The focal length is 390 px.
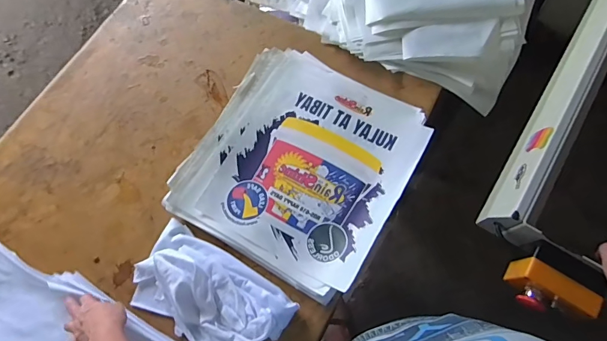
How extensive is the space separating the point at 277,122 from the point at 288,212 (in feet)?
0.61

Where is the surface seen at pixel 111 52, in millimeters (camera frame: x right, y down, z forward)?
(-424, -261, 892)

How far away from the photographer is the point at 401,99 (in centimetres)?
81.7

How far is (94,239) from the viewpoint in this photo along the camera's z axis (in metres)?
0.74

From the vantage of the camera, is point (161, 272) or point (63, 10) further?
point (63, 10)

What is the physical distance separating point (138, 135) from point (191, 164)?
146mm

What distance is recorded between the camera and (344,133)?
2.548 ft

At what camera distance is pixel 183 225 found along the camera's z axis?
0.74m

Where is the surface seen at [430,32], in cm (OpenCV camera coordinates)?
(27.3, -29.7, 84.6)

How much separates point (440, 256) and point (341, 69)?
2.625 feet

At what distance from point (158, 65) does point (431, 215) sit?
1.00 meters

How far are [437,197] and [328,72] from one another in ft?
2.52

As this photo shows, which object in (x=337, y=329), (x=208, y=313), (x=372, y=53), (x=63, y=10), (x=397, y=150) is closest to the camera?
(x=208, y=313)

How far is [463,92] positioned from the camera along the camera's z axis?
2.724 ft

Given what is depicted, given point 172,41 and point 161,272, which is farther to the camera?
point 172,41

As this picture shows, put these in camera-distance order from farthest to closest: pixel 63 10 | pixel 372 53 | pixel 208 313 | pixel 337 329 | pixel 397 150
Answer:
1. pixel 63 10
2. pixel 337 329
3. pixel 372 53
4. pixel 397 150
5. pixel 208 313

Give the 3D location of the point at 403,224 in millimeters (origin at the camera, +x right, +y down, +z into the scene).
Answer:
(357, 191, 1386)

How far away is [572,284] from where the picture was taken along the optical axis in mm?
538

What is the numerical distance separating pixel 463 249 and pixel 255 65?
945mm

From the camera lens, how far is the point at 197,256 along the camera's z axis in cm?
69.8

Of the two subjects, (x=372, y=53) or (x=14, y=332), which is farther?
(x=372, y=53)

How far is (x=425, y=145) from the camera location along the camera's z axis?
0.74 meters

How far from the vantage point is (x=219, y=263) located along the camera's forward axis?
68.6 cm
